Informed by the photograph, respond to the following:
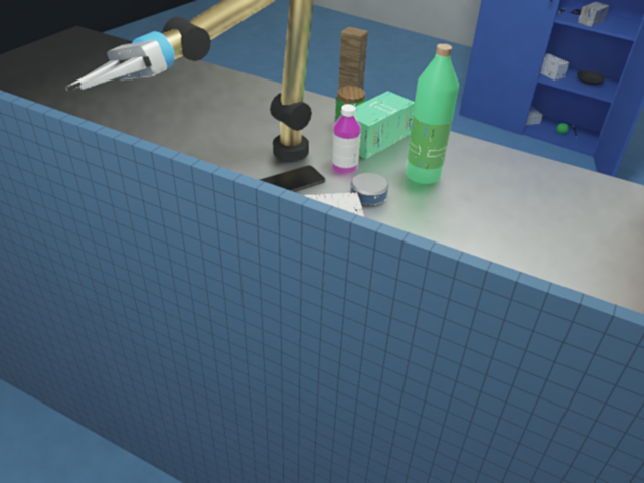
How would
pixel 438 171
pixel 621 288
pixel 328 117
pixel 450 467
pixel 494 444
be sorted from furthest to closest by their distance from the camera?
pixel 328 117
pixel 438 171
pixel 621 288
pixel 450 467
pixel 494 444

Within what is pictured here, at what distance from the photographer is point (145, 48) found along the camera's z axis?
1072 mm

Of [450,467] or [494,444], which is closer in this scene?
[494,444]

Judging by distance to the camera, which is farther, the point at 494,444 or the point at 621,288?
the point at 621,288

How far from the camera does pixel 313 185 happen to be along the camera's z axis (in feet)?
4.453

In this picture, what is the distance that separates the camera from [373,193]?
1.289 meters

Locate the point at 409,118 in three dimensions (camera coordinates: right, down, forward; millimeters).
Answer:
(224, -317, 1522)

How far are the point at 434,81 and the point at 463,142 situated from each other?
1.127 ft

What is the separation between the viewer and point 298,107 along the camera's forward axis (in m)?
1.355

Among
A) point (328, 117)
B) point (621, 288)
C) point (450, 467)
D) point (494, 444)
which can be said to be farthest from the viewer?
point (328, 117)

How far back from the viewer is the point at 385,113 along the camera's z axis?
1454 mm

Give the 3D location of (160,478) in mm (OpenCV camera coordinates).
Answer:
(-425, 625, 1581)

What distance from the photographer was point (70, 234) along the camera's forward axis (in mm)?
1134

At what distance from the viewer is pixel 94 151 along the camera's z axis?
953mm

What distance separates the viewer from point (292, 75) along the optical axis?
4.340 ft

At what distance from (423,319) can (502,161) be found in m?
0.803

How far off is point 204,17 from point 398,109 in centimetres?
52.4

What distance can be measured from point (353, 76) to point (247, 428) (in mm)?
1944

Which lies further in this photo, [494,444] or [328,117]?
[328,117]

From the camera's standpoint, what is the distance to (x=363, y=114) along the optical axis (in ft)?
4.742

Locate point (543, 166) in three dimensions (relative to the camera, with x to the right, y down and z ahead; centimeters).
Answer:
(55.4, -18.7, 146.4)

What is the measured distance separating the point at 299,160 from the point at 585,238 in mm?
672

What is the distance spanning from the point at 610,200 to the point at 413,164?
1.531ft
